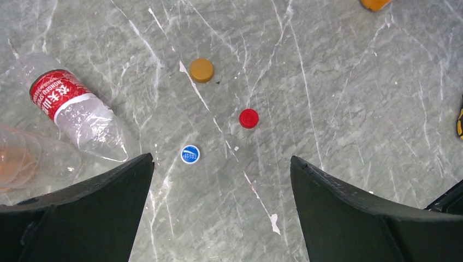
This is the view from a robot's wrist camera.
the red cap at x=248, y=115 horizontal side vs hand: Right.
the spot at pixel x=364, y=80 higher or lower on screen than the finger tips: Higher.
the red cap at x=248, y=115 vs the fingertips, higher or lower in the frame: Higher.
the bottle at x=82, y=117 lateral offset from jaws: Left: 20 centimeters.
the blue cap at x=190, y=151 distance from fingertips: 22 centimeters.
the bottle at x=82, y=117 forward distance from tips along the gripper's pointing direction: 13 centimeters.
